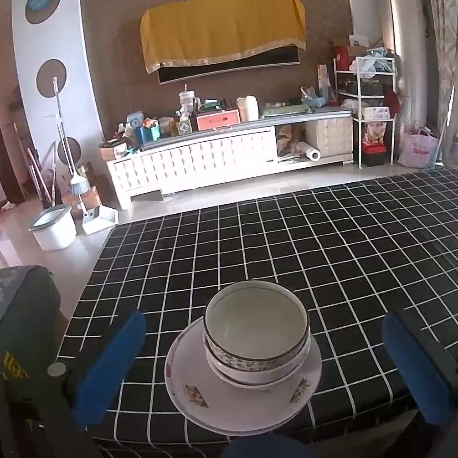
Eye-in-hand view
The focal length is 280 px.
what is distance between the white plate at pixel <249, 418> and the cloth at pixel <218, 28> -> 205.0 centimeters
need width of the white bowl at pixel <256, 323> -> 9.5 centimeters
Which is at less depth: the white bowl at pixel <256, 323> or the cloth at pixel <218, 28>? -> the white bowl
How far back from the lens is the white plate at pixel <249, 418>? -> 23.1 centimeters
